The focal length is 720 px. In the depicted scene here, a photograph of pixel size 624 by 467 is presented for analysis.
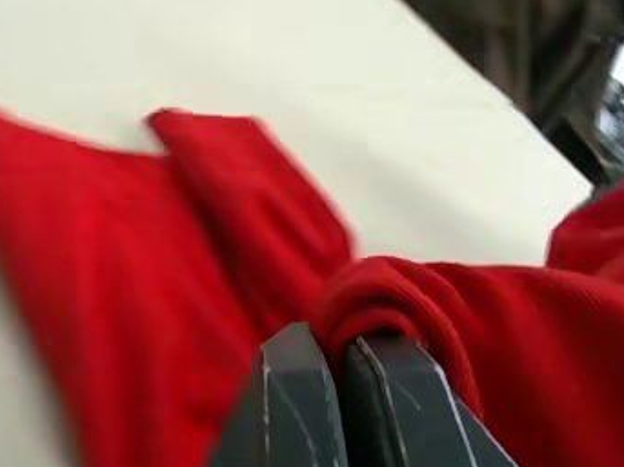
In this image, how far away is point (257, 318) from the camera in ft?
0.693

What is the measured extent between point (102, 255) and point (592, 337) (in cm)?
12.0

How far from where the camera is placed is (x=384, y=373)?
0.244ft

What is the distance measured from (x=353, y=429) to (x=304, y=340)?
0.012m

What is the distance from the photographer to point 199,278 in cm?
20.9

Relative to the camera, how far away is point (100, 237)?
187 millimetres

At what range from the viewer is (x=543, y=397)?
0.346 feet

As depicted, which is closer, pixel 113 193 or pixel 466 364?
pixel 466 364

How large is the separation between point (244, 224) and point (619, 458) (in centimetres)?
14.8

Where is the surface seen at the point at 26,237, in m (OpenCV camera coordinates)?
(-0.071, 0.001, 0.174)

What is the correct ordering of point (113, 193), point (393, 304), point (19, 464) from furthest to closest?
1. point (113, 193)
2. point (19, 464)
3. point (393, 304)

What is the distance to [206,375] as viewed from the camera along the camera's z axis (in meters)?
0.172

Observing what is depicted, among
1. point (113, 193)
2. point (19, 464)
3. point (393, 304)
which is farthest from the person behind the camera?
point (113, 193)

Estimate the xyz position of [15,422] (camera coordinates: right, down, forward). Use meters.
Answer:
(-0.062, 0.040, 0.144)

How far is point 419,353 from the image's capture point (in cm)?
7.8

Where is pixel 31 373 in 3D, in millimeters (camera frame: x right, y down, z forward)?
(-63, 31, 155)

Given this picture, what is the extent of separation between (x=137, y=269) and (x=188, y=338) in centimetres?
2.4

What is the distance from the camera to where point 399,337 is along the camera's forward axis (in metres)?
0.083

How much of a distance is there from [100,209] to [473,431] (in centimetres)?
15.0

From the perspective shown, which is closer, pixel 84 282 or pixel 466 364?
pixel 466 364

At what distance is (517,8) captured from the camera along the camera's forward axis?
3.140 ft
